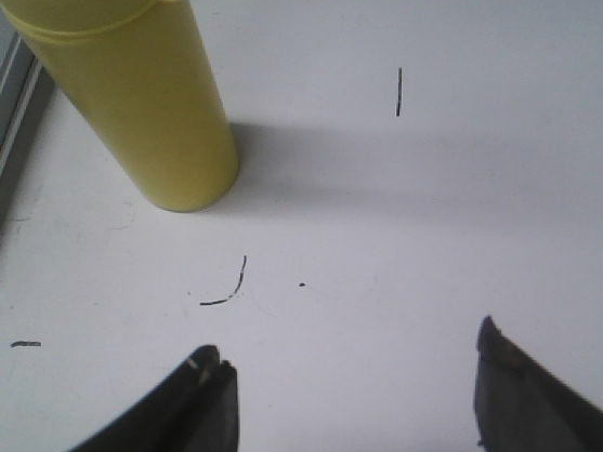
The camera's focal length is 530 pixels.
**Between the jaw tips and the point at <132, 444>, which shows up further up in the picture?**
The jaw tips

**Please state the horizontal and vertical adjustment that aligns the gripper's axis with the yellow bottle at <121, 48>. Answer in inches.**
Left 3.3 inches / up 2.6 inches

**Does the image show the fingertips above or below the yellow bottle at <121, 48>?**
Below

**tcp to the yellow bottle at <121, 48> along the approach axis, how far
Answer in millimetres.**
106 millimetres

